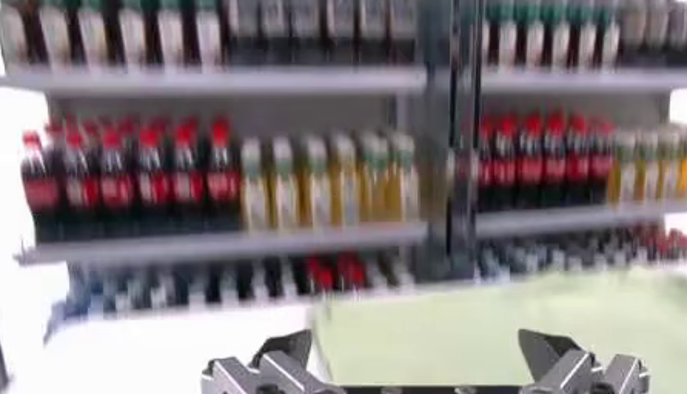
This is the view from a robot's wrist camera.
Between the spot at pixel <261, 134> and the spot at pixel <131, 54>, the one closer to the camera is the spot at pixel <131, 54>.
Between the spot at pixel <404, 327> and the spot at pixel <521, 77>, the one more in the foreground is the spot at pixel <404, 327>.
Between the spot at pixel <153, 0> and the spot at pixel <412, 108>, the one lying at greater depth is the spot at pixel <412, 108>.
